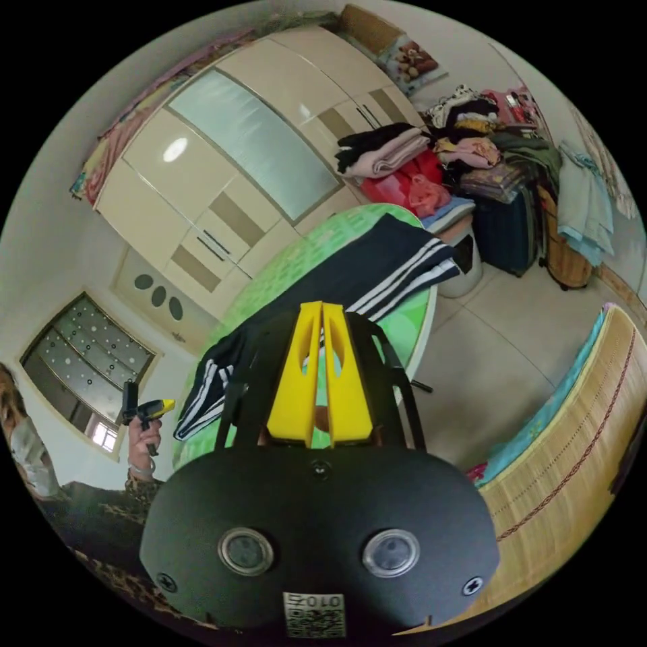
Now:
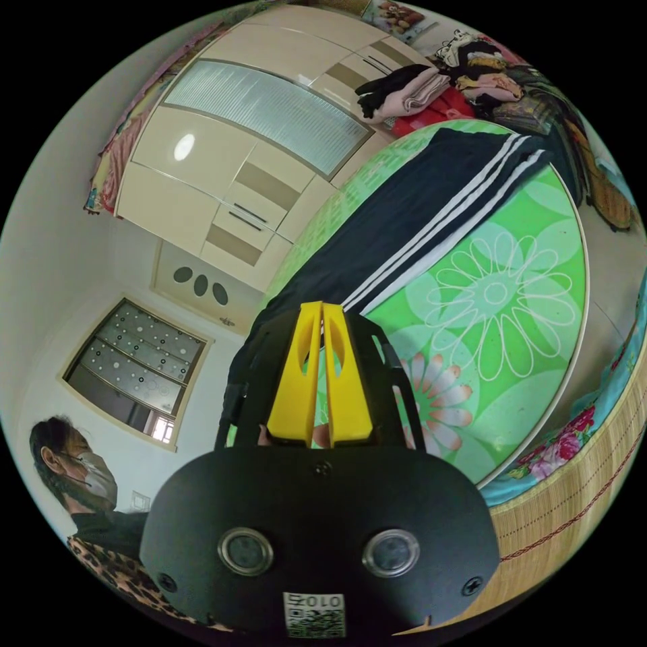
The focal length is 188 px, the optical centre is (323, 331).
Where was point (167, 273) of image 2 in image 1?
[129, 277]
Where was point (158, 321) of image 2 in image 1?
[112, 323]
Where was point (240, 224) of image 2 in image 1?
[204, 251]
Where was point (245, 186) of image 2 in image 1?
[217, 215]
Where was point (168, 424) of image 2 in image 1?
[108, 432]
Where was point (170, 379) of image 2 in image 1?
[117, 386]
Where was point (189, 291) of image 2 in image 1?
[146, 300]
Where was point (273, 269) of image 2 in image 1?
[228, 299]
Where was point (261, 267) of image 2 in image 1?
[218, 295]
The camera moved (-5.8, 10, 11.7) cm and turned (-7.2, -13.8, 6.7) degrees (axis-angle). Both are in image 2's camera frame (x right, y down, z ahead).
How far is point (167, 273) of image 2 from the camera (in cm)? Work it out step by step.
Same point in image 1: (129, 277)
Lens distortion: too large to triangulate
Depth by eye ~ 169.9 cm
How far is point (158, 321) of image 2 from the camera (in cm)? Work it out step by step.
Same point in image 1: (112, 323)
Lens distortion: too large to triangulate
Depth by eye ~ 181.8 cm
